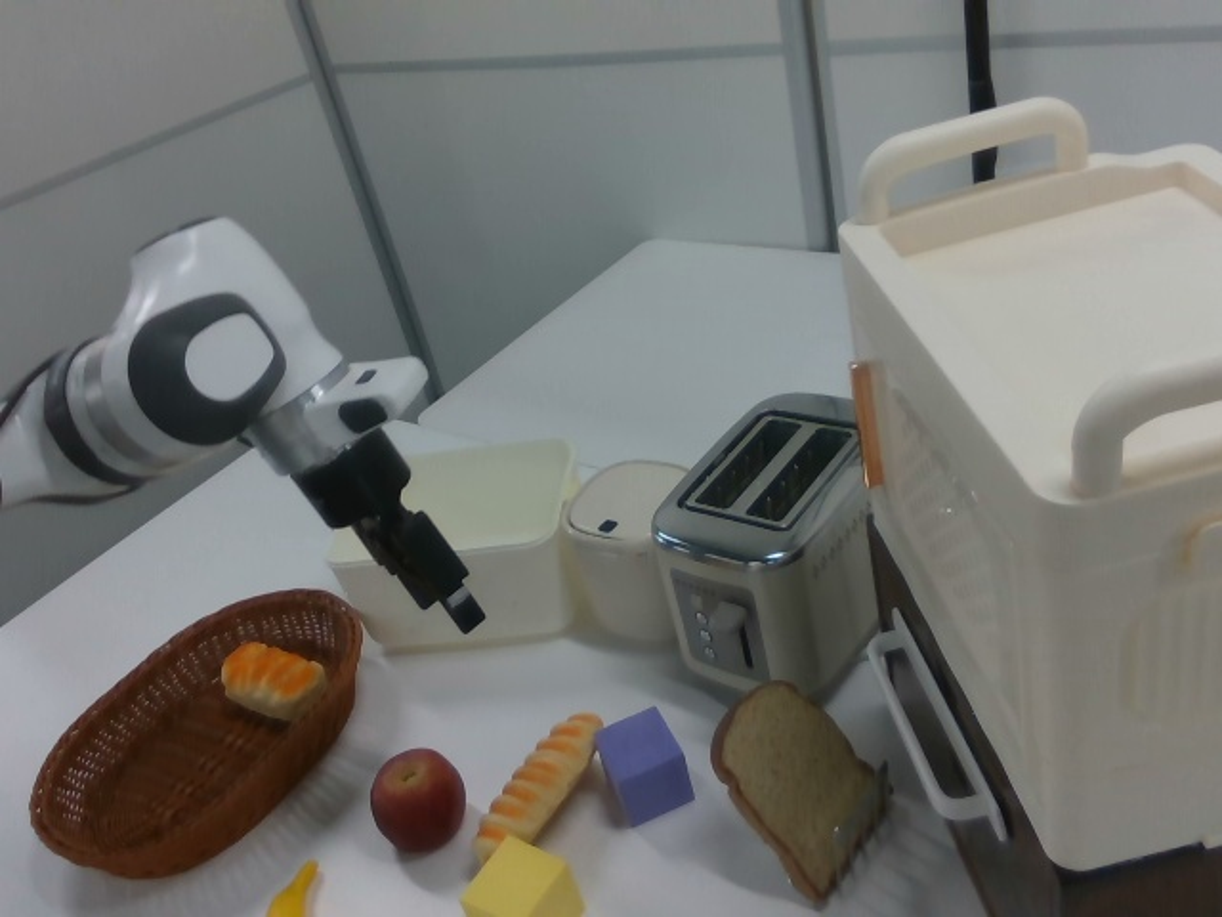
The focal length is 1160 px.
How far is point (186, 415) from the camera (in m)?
0.706
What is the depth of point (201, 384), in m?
0.709
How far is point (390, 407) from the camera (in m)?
0.794
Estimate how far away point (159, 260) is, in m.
0.753
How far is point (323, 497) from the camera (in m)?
0.832
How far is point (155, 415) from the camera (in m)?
0.699
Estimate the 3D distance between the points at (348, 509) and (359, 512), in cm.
0.9
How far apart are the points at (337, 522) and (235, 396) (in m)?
0.150
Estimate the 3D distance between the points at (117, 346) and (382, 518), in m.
0.219
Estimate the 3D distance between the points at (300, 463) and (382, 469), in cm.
5.9
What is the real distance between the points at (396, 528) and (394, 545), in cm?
1.8
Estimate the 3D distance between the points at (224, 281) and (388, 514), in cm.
19.9
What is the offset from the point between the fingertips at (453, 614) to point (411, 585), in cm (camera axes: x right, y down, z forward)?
-3.8, -2.0, 2.7
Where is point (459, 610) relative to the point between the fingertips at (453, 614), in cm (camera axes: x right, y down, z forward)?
1.2, -1.1, -5.9
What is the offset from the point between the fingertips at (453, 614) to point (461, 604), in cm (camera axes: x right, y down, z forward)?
1.4, -1.5, -5.9
